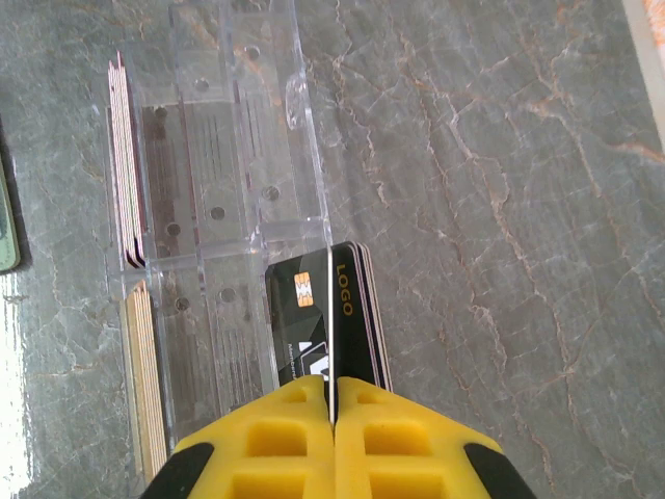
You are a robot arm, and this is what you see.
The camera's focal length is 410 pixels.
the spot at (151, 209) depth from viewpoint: 22.2 centimetres.
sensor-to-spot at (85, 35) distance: 23.1 centimetres.
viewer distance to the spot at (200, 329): 21.7 centimetres.
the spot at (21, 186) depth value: 21.5 centimetres.
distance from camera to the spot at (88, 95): 22.7 centimetres.
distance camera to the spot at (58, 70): 22.6 centimetres.
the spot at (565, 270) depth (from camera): 25.0 centimetres.
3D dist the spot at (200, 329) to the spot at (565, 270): 22.0 centimetres.
